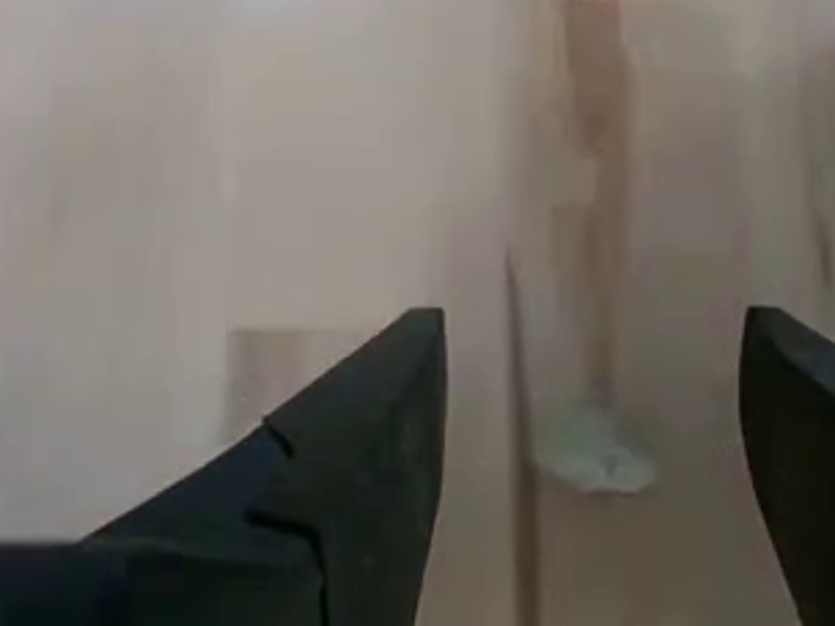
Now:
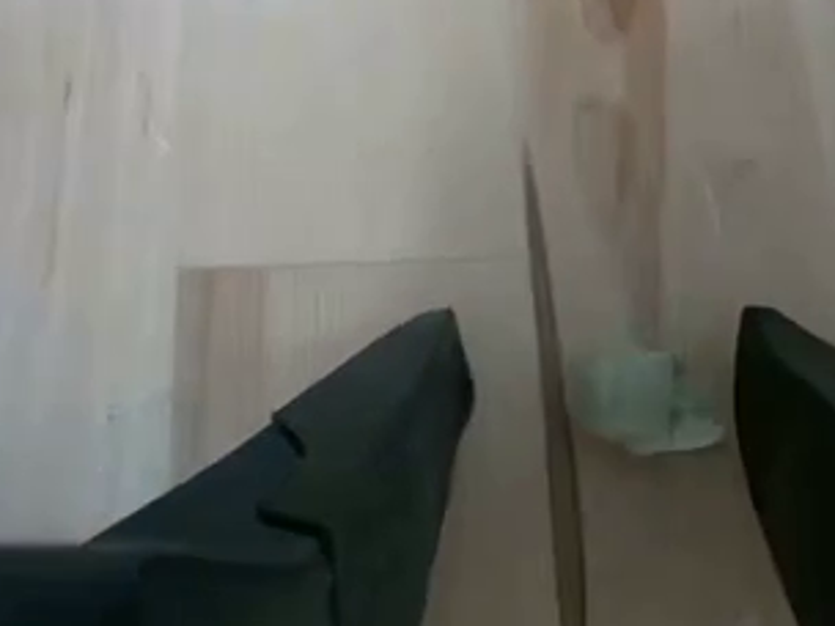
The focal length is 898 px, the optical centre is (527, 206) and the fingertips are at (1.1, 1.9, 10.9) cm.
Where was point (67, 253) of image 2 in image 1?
[146, 306]
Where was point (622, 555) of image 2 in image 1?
[569, 571]
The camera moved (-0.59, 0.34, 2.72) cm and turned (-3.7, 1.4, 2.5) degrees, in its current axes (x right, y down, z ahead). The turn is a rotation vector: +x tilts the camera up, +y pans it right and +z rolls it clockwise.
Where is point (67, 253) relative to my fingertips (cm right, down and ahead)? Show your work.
Same point in image 1: (146, 306)
Lens distortion: small
Corrected for the turn = (146, 306) rotated by (3.7, -1.4, -2.5) degrees = (126, 265)
Disparity in x = 126 − 67 = 59 px
Pixels from centre = 126 − 527 = -401 px
Depth = (focal length × move right − pixels from centre × move ahead) ÷ disparity = (898 × (-0.59) − (-401) × 2.72) ÷ 59 = (-529.82 − (-1090.72)) ÷ 59 = 560.9 ÷ 59 = 9.5 cm
Right of the camera = (x − centre x) × depth ÷ focal length = (67 − 527) × 9.5 ÷ 898 = -4.9 cm
Down from the camera = (y − centre y) × depth ÷ focal length = (253 − 206) × 9.5 ÷ 898 = 0.5 cm
Offset = (right, down, depth) − fingertips = (-4.9, 0.5, 9.5) − (1.1, 1.9, 10.9) = (-6.0, -1.4, -1.4) cm
Between the fingers? no
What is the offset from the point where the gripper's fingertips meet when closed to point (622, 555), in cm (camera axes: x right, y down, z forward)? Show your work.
Same point in image 1: (569, 571)
Lens distortion: small
Corrected for the turn = (569, 571) rotated by (3.7, -1.4, -2.5) degrees = (561, 503)
Disparity in x = 561 − 622 = -61 px
Pixels from centre = 561 − 527 = 34 px
Depth = (focal length × move right − pixels from centre × move ahead) ÷ disparity = (898 × (-0.59) − 34 × 2.72) ÷ (-61) = (-529.82 − 92.48) ÷ (-61) = -622.3 ÷ (-61) = 10.2 cm
Right of the camera = (x − centre x) × depth ÷ focal length = (622 − 527) × 10.2 ÷ 898 = 1.1 cm
Down from the camera = (y − centre y) × depth ÷ focal length = (555 − 206) × 10.2 ÷ 898 = 4.0 cm
Offset = (right, down, depth) − fingertips = (1.1, 4.0, 10.2) − (1.1, 1.9, 10.9) = (0.0, 2.1, -0.7) cm
Between the fingers? maybe
